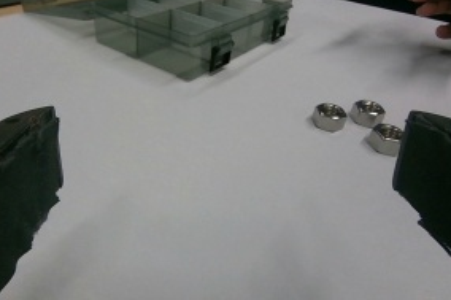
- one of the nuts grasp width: 2.3 cm
